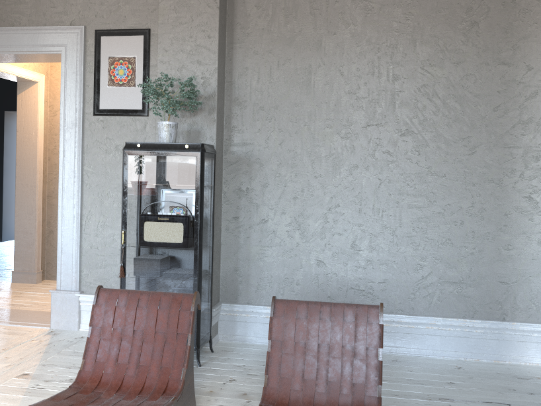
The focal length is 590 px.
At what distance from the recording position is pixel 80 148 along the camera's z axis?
4.63 metres

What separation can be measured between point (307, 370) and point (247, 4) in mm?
2871

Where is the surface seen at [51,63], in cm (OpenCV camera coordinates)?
(-248, -157, 661)

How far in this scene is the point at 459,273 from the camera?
4.17 meters

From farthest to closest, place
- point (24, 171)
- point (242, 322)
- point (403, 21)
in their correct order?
point (24, 171) → point (242, 322) → point (403, 21)

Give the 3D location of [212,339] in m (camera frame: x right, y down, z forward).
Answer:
(-0.42, 1.00, 4.34)

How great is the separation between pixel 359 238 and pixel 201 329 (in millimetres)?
1302

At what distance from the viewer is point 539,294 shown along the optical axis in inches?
161

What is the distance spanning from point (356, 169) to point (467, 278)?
1.10 m

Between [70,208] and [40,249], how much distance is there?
2.15 metres

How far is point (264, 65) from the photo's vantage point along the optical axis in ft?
14.3

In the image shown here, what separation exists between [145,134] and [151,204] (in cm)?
86

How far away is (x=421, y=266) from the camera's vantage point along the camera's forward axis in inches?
166

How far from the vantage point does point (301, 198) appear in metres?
4.35

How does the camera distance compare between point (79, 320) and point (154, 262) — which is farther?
point (79, 320)

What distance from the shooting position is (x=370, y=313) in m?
2.60

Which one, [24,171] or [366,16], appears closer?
[366,16]

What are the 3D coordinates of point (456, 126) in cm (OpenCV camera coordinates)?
(132, -54, 413)

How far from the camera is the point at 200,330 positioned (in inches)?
155

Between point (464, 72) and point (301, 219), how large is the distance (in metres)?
1.57

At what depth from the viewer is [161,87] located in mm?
4297

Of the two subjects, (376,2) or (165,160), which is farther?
(376,2)

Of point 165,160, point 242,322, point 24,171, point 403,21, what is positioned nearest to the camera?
point 165,160
